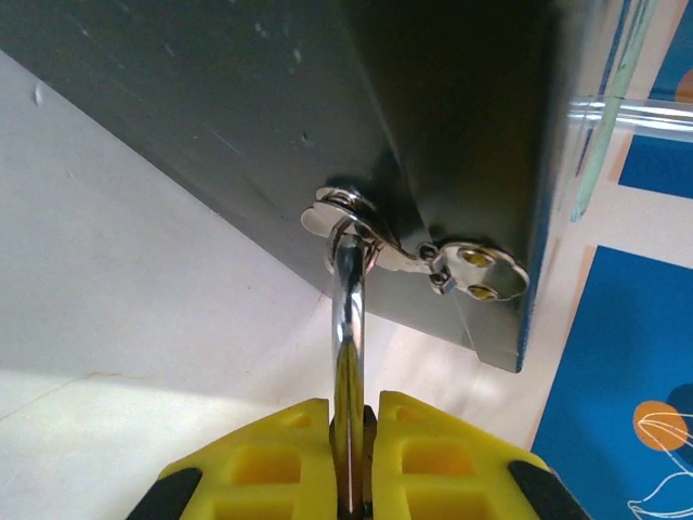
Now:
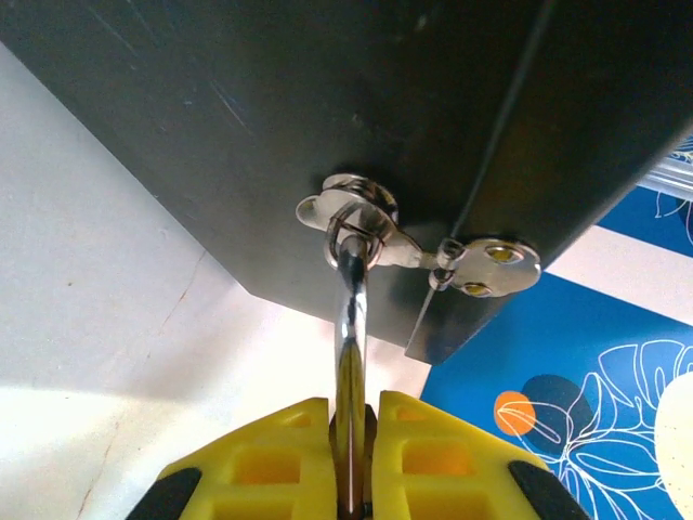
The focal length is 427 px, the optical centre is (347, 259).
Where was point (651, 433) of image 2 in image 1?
out of view
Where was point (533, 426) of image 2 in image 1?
[685, 441]
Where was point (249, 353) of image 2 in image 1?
[371, 353]
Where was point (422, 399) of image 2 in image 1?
[548, 408]
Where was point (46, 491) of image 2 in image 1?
hidden
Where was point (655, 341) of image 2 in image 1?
out of view
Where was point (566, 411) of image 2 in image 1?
out of view
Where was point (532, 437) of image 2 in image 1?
[684, 453]
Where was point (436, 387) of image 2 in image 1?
[563, 395]
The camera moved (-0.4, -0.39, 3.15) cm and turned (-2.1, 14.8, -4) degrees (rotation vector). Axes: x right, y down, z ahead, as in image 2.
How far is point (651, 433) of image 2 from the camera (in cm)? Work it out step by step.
Match in image 1: out of view, so can't triangulate
Depth ≈ 59.4 cm
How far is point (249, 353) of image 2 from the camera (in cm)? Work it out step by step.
Match in image 1: (371, 353)
Lens distortion: small
Without the rotation = (371, 353) rotated by (2.1, -14.8, 4) degrees = (254, 336)
Parallax in y = 336 - 353 = -17 px
Pixels from centre = 336 - 259 = 77 px
Depth = (focal length × move down - pixels from centre × move ahead) / parallax = (427 × (-0.39) - 77 × 3.15) / (-17) = (-166.53 - 242.55) / (-17) = -409.08 / (-17) = 24.1 cm
